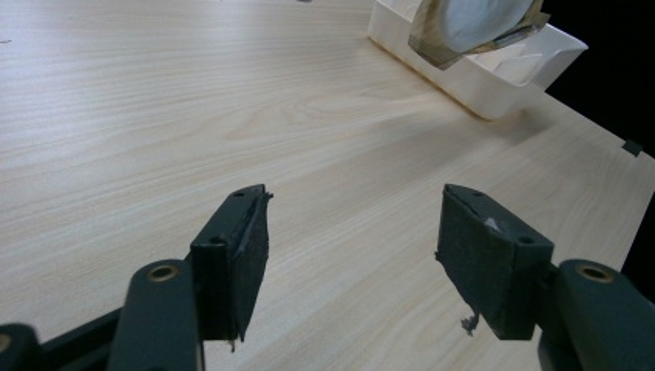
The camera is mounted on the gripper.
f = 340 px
Question: In this picture, how far from the camera is the pouch at pixel x=471, y=27 (inches)?
Answer: 10.6 inches

Question: Which is farther away in this picture, the spot at x=292, y=263 or the spot at x=405, y=135?
Answer: The spot at x=405, y=135

Question: How far back from the lens is the spot at x=237, y=150 (inches)?
Answer: 9.2 inches

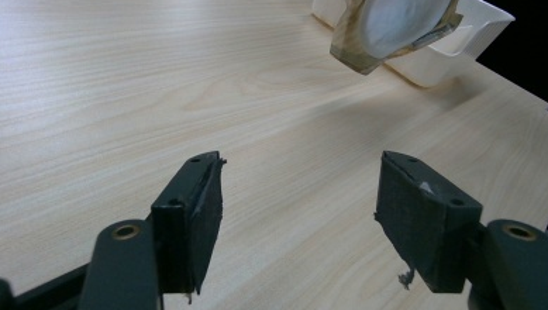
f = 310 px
Question: In this picture, how far from the camera is the pouch at pixel x=397, y=19 (inches)?
Answer: 9.2 inches

Question: Which is farther away in this picture, the spot at x=423, y=209 or the spot at x=306, y=58?
Answer: The spot at x=306, y=58

Question: How far back from the lens is the spot at x=296, y=88 (inches)?
Answer: 12.1 inches

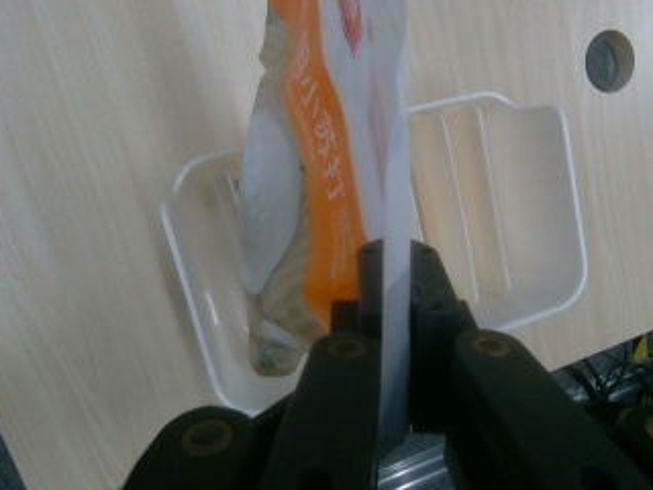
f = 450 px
Question: In this picture, how far from the camera is the tray at pixel x=523, y=192 (inches)?
Answer: 11.5 inches

Question: Which is farther away in this picture, the spot at x=70, y=133 or the spot at x=425, y=282?
Answer: The spot at x=70, y=133

Question: How far back from the lens is the spot at x=113, y=352 (inches)?
Answer: 12.3 inches

